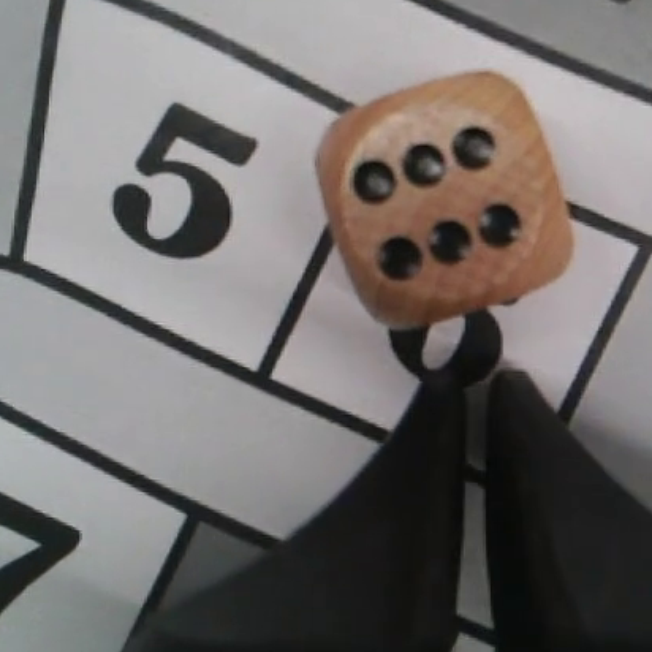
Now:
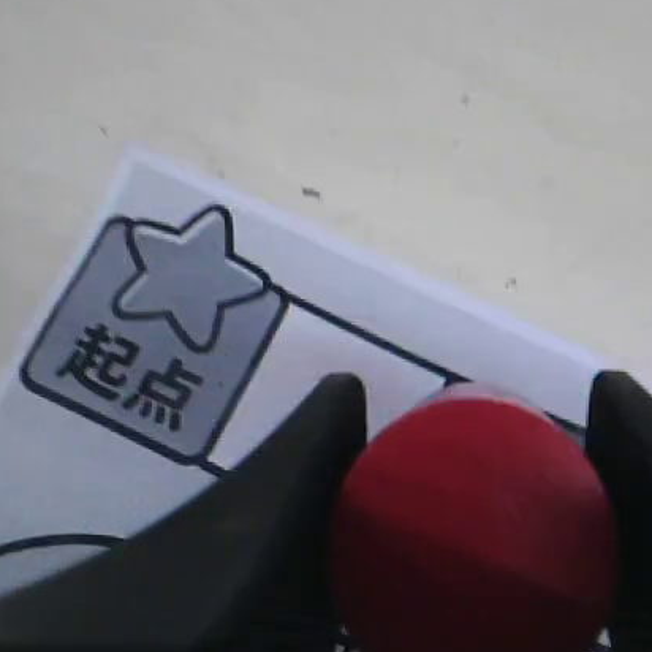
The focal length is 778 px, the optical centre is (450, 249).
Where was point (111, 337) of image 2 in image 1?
out of view
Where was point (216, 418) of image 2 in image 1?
out of view
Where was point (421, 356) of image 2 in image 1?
out of view
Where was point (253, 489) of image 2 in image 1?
on the gripper
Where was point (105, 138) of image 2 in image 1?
out of view
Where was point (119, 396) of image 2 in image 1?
out of view
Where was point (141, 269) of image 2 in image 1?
out of view
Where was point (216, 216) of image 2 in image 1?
out of view
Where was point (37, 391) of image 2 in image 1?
out of view
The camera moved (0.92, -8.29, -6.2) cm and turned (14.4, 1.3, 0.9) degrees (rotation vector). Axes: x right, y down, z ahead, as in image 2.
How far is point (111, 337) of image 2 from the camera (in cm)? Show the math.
Match in image 1: out of view, so can't triangulate
Depth by eye ~ 20.2 cm
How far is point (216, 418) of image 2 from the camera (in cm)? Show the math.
Match in image 1: out of view, so can't triangulate
Depth by eye ~ 19.7 cm
